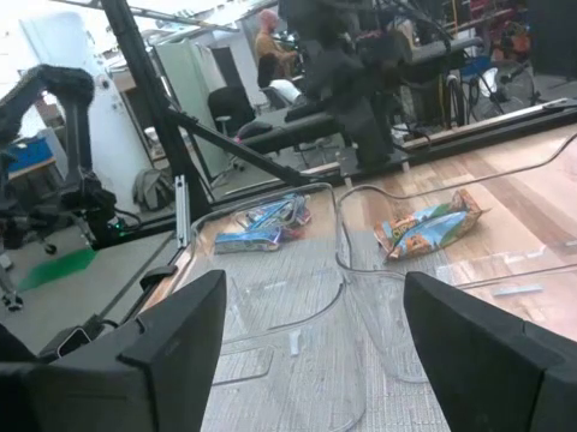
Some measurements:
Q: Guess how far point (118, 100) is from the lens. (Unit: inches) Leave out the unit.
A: 169.1
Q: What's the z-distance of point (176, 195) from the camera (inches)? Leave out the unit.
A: 30.7
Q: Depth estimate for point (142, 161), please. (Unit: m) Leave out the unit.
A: 4.524
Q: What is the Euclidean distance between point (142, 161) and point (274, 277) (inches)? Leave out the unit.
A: 173.6
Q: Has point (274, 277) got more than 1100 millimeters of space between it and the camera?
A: no
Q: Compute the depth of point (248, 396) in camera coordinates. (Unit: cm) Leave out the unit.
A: 34.1
